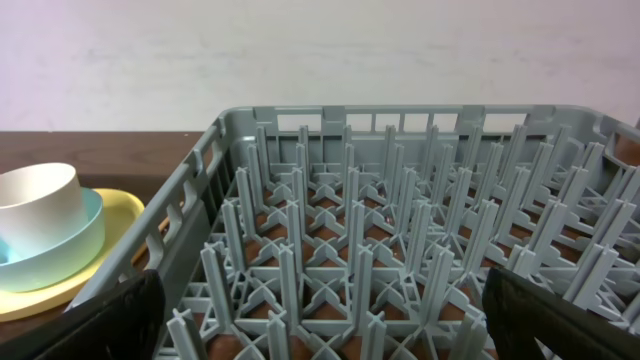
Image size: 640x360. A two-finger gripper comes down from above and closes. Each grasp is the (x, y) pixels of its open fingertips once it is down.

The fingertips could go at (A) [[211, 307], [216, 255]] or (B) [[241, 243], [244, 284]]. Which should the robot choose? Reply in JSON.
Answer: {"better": "A", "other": "slips"}

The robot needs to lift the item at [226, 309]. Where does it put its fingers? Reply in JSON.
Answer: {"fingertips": [[175, 285], [257, 273]]}

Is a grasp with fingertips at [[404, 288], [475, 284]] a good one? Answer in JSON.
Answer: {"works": true}

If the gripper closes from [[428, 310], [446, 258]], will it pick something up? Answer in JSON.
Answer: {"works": true}

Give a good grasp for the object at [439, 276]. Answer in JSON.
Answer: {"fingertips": [[417, 271], [456, 293]]}

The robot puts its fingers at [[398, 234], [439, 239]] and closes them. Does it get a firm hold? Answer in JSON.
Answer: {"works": true}

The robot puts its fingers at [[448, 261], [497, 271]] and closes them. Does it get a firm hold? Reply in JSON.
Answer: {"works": false, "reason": "misses"}

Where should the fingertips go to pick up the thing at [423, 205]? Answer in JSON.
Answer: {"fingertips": [[397, 230], [439, 238]]}

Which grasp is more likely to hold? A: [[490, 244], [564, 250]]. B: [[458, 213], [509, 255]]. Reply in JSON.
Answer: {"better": "B", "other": "slips"}

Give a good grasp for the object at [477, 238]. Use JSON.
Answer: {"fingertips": [[466, 237], [495, 227]]}

